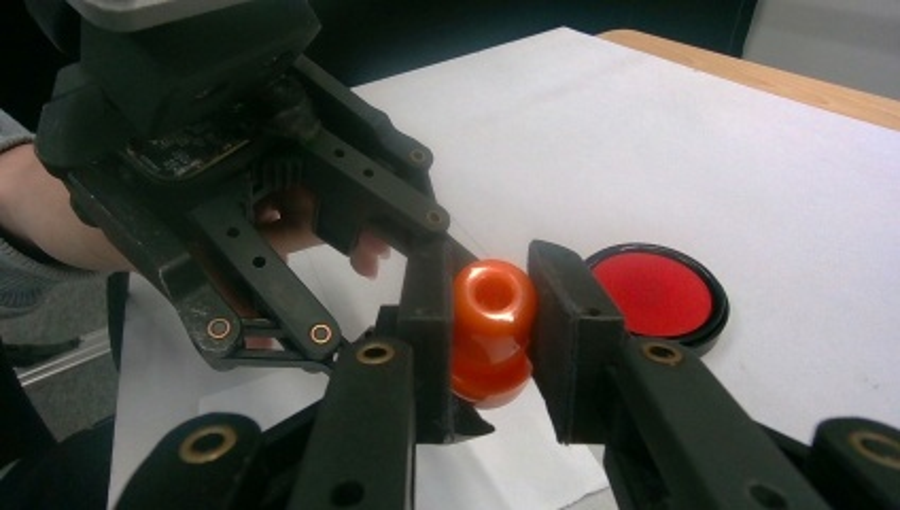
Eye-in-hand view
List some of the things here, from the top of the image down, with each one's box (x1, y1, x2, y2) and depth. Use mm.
1. white paper sheet: [110, 30, 900, 502], 351 mm
2. red round disc: [592, 251, 713, 338], 214 mm

